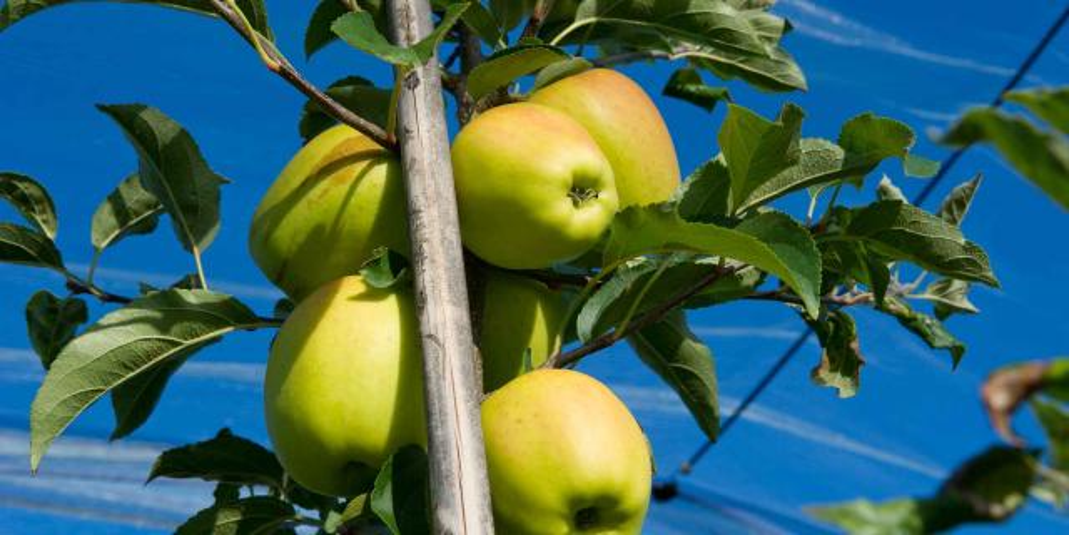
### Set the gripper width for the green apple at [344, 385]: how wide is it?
roughly 3.0 inches

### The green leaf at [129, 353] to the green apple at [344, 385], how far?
roughly 3.9 inches

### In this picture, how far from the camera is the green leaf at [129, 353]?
roughly 25.6 inches

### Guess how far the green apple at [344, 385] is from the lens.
roughly 23.7 inches

